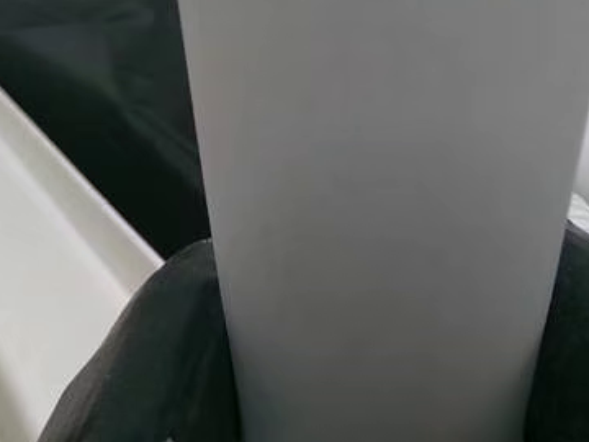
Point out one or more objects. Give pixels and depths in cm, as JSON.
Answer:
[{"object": "leg", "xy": [393, 126], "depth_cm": 5.3}]

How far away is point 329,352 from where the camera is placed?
0.063 m

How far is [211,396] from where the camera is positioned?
6.4cm

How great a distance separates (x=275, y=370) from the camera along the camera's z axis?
0.067 meters

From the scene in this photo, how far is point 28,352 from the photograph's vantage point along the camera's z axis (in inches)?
6.53

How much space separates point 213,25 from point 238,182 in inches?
0.55

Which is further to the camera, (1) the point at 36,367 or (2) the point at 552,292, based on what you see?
(1) the point at 36,367

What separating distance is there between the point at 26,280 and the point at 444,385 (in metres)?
0.155

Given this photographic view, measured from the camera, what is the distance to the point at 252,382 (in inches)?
2.74

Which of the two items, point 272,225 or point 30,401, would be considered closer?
point 272,225

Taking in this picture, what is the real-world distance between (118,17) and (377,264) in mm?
387

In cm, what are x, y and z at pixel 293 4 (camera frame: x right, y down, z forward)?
(0.0, -1.7, 5.1)

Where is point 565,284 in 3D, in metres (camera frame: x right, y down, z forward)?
(0.028, 0.006, 0.067)

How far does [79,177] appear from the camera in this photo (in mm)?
219

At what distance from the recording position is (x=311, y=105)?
54 millimetres

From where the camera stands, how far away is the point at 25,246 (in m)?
0.202

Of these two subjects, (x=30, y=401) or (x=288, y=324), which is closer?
(x=288, y=324)
